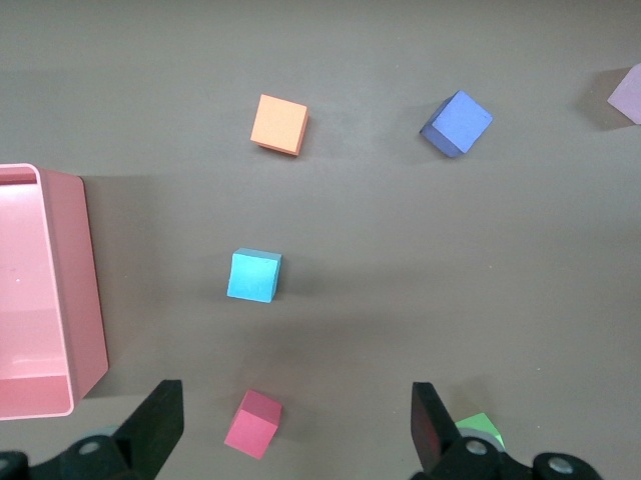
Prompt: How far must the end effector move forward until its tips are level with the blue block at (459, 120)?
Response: 35.3 centimeters

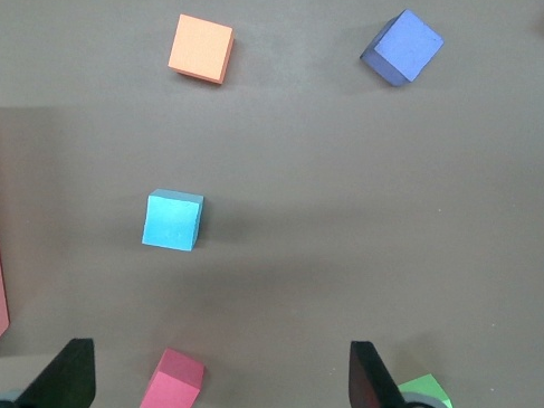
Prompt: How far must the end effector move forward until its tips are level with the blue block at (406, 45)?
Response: 34.4 centimeters

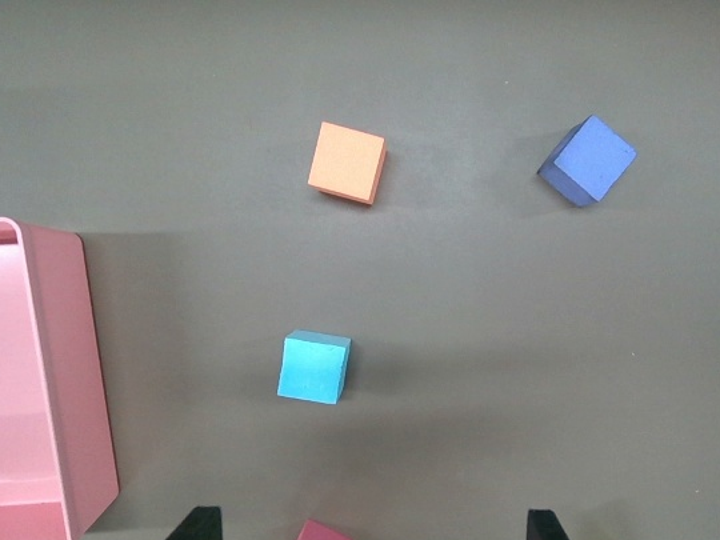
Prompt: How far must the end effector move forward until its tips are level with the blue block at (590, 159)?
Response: 34.4 centimeters

